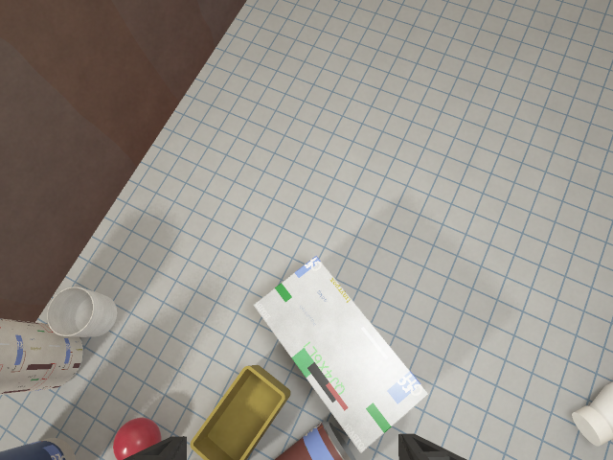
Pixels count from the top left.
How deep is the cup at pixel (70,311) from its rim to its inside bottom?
Roughly 4.3 centimeters
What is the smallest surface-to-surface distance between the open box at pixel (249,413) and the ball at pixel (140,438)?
Roughly 3.9 centimeters
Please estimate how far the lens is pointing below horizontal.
Roughly 72°
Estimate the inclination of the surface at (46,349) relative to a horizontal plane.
Roughly 90°
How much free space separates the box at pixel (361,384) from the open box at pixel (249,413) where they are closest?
Roughly 2.8 centimeters
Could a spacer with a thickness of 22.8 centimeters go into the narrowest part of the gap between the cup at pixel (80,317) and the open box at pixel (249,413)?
No
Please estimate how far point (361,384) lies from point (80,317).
Roughly 31.8 centimeters
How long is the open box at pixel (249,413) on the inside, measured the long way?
Roughly 8.1 centimeters
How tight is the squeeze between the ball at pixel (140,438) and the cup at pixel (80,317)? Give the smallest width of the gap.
Roughly 9.7 centimeters
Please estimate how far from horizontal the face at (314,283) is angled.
Roughly 0°
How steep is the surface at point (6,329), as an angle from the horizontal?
Roughly 89°
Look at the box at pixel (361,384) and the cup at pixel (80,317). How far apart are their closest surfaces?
Roughly 16.9 centimeters
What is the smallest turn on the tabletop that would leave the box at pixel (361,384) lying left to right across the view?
Roughly 52°
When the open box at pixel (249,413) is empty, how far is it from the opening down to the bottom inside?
Roughly 4.1 centimeters
